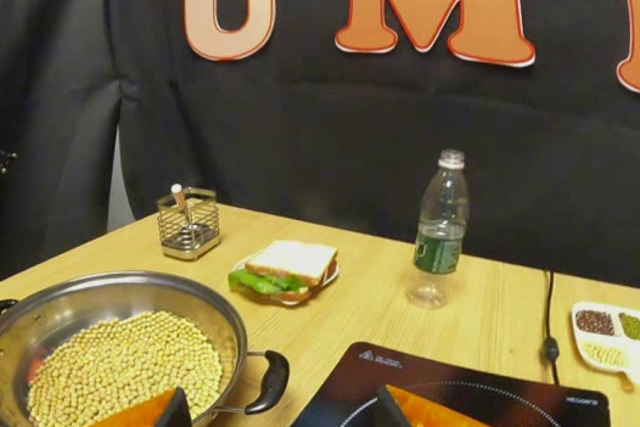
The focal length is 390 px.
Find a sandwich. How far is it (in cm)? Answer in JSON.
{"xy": [287, 269], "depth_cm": 50.2}
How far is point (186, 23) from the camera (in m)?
0.71
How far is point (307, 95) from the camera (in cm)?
67.3
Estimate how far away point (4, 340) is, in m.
0.31
